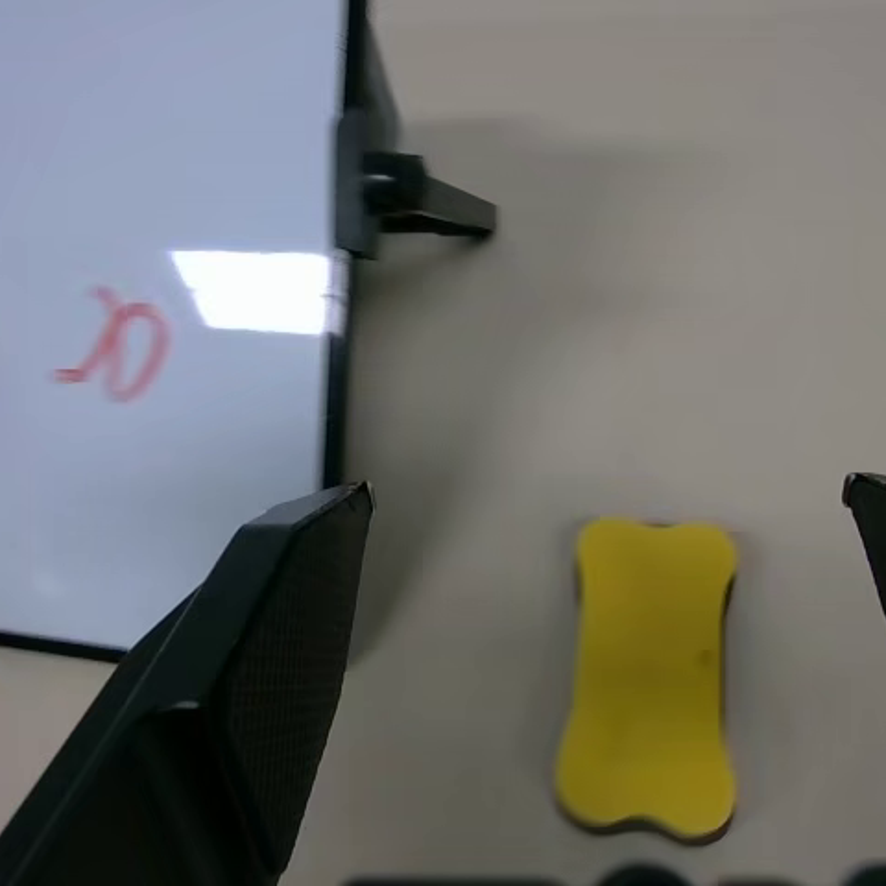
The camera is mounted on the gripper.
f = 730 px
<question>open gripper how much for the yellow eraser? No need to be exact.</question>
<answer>It's about 4 centimetres across.</answer>
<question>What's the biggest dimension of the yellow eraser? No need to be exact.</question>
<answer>around 7 centimetres</answer>
